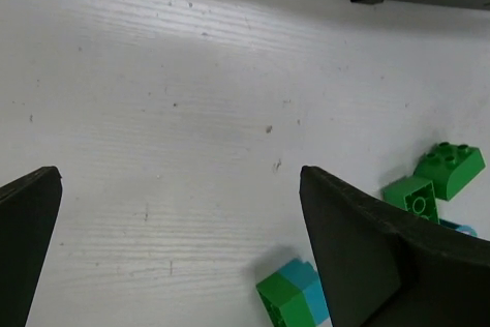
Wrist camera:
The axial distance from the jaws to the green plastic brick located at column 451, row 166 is 9.4 centimeters.
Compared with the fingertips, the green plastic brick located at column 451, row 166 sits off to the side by 20.8 centimeters right.
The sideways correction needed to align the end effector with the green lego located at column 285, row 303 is 6.7 centimeters right.
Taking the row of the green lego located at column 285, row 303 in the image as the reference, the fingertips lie above it.
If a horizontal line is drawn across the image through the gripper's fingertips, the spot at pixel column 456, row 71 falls above it.
